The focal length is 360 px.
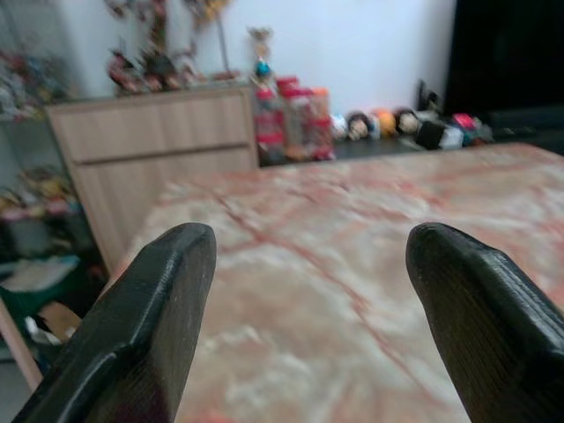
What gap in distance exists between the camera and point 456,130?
138.1 centimetres

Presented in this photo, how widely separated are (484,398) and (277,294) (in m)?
0.37

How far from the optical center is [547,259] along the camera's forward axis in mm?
440

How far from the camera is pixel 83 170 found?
3.654 ft

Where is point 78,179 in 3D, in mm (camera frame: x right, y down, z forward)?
(-646, -107, 1126)

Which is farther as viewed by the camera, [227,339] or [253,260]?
[253,260]

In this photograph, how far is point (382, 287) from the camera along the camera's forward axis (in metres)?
0.42

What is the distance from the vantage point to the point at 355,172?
793mm

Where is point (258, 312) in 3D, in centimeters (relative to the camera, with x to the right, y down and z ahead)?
(-2.8, 11.1, 40.0)

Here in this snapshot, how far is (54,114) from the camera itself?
102.4cm

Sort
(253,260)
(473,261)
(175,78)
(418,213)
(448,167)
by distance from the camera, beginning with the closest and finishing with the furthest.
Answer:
1. (473,261)
2. (253,260)
3. (418,213)
4. (448,167)
5. (175,78)

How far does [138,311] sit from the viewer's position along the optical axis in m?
0.06

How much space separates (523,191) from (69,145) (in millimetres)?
1166

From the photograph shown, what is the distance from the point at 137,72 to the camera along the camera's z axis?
1085mm

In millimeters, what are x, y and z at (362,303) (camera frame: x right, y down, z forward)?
(88, 101, 400)

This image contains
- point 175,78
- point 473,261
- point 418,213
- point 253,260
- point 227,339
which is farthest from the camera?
point 175,78

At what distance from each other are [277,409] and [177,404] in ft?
0.82

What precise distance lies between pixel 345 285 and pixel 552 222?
0.34 metres

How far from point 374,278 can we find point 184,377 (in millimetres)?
387

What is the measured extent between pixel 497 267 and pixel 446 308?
0.055 feet

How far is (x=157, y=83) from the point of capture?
1074 millimetres

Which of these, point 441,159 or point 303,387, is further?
point 441,159

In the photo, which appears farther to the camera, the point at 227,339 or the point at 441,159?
the point at 441,159
